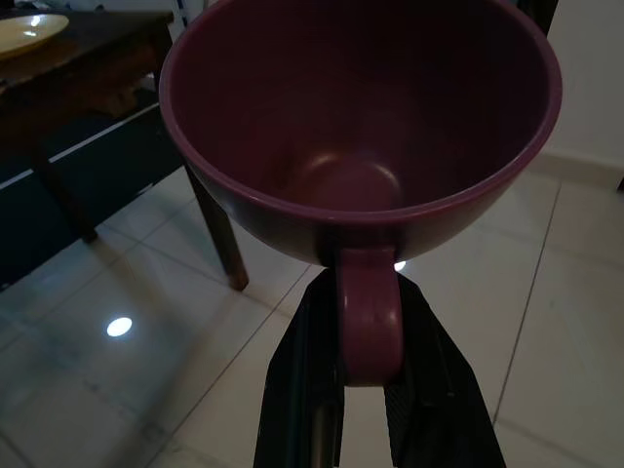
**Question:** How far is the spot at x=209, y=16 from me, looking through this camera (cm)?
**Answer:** ~10.9 centimeters.

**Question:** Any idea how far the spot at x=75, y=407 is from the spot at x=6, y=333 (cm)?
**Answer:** ~35.0 centimeters.

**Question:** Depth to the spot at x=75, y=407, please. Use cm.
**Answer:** ~86.8 centimeters.

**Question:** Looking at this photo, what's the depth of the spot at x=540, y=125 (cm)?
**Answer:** ~8.1 centimeters.

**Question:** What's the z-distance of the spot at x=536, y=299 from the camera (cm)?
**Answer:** ~93.9 centimeters.

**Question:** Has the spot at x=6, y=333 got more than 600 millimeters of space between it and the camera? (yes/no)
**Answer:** Yes.

